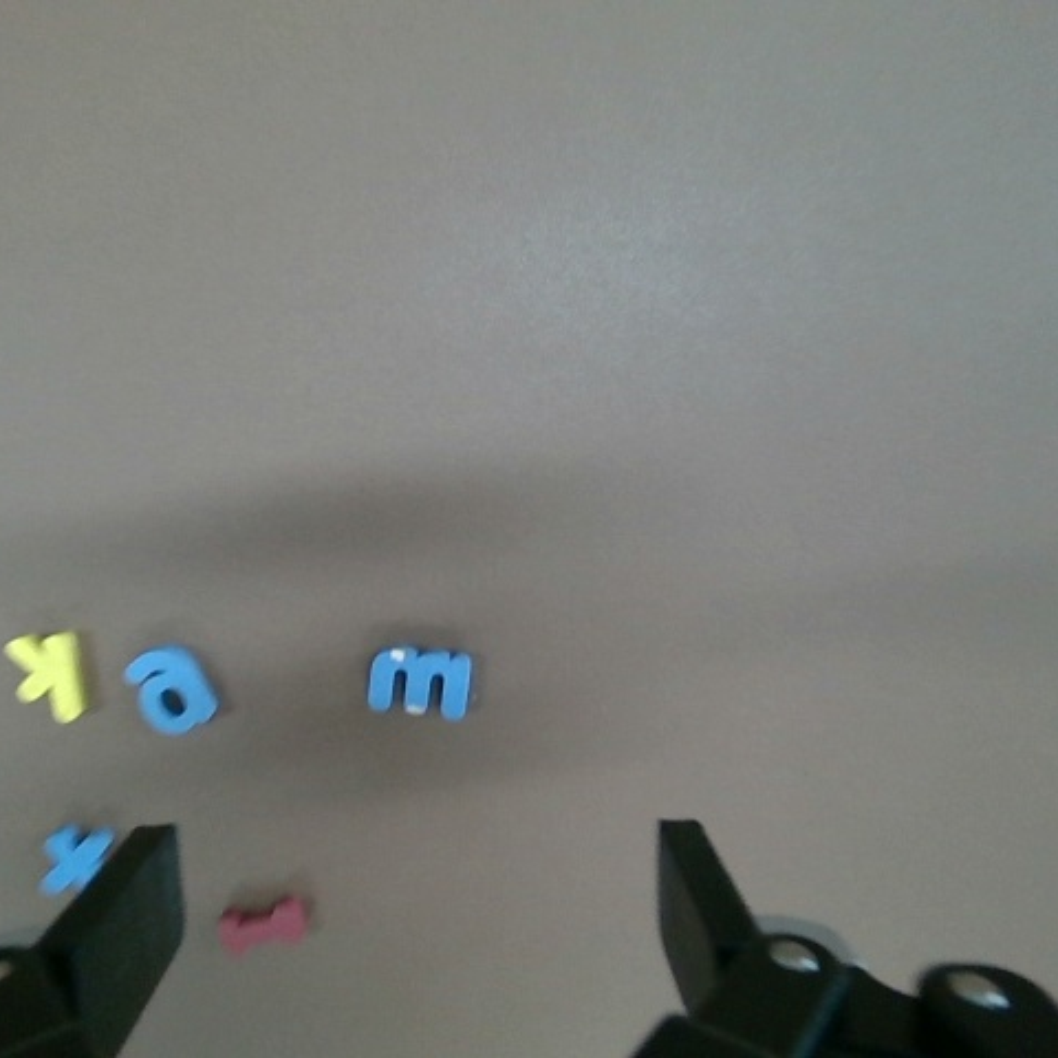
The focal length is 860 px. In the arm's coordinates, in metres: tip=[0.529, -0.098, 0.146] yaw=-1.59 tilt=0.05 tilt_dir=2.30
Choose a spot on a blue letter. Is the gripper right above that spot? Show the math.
Blue letter: pixel (433, 666)
Where the gripper would land: (455, 631)
Gap right in the image ≈ -0.008 m
Gap up in the image ≈ -0.012 m
Image right, in the arm's axes = (cos(yaw), sin(yaw)) = (cos(-1.59), sin(-1.59)) = (-0.019, -1.000)
Image up, in the arm's axes = (-sin(yaw), cos(yaw)) = (1.000, -0.019)
Move = gap right * image right + gap up * image up = -0.008 * (-0.019, -1.000) + (-0.012) * (1.000, -0.019) = (-0.012, 0.008) m
New position = tip + move = (0.529, -0.098) + (-0.012, 0.008) = (0.517, -0.090) m
Distance to move = sqrt((-0.012)^2 + 0.008^2) = 0.014 m
Lined up (within 0.02 m)? 0.014 < 0.02, so yes
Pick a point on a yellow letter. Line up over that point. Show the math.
Yellow letter: pixel (51, 660)
Where the gripper would land: (455, 631)
Gap right in the image ≈ -0.150 m
Gap up in the image ≈ -0.009 m
Image right, in the arm's axes = (cos(yaw), sin(yaw)) = (cos(-1.59), sin(-1.59)) = (-0.019, -1.000)
Image up, in the arm's axes = (-sin(yaw), cos(yaw)) = (1.000, -0.019)
Move = gap right * image right + gap up * image up = -0.150 * (-0.019, -1.000) + (-0.009) * (1.000, -0.019) = (-0.006, 0.150) m
New position = tip + move = (0.529, -0.098) + (-0.006, 0.150) = (0.523, 0.052) m
Distance to move = sqrt((-0.006)^2 + 0.150^2) = 0.150 m
Lined up before the move (within 0.02 m)? 0.150 >= 0.02, so no
